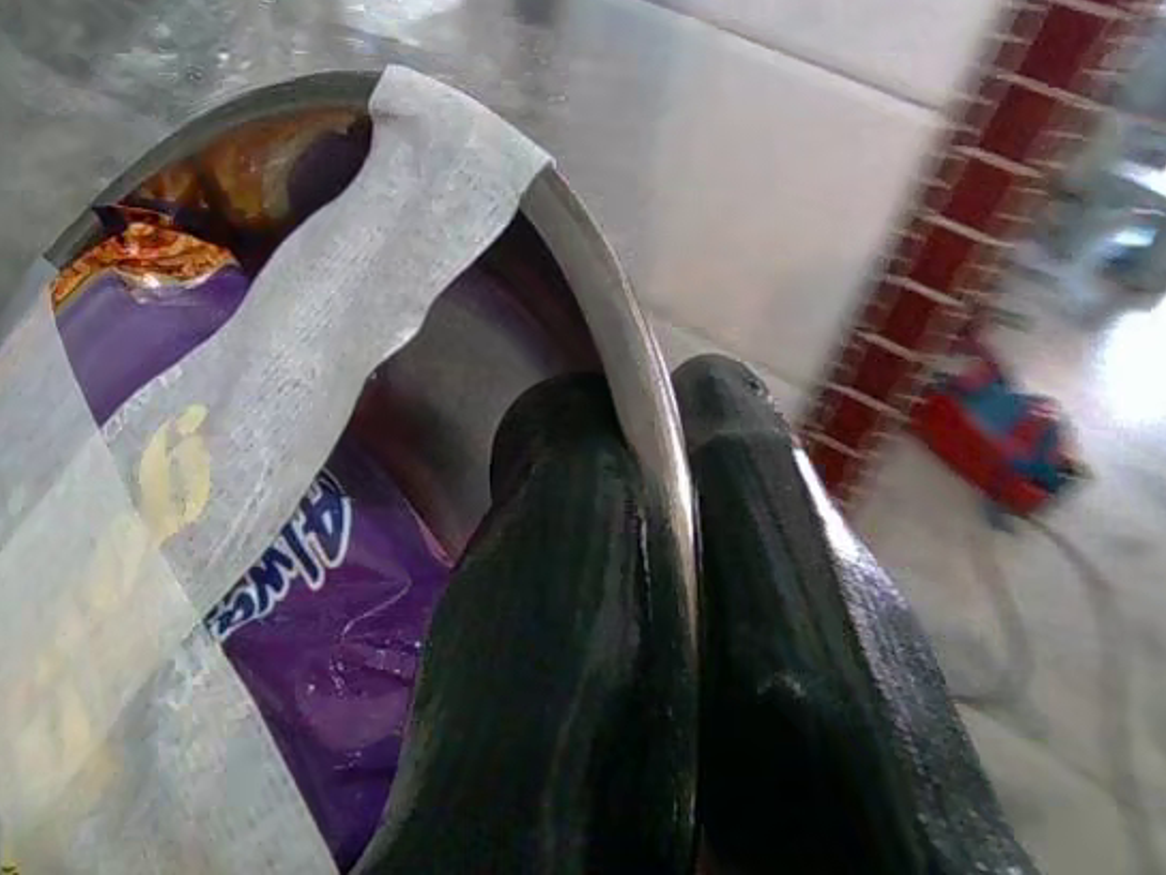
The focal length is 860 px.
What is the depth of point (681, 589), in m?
0.067
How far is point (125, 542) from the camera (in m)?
0.104
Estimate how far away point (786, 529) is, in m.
0.066
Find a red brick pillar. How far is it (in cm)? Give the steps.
Position in the image: (1042, 78)
Edges: (947, 129), (1047, 183)
Span in pixels = sqrt((1047 - 947)^2 + (183 - 129)^2) = 114 px
True span: about 7.1 cm
Distance from the camera = focal length * true span / span in pixels = 860 * 7.1 / 114 = 53.6 cm
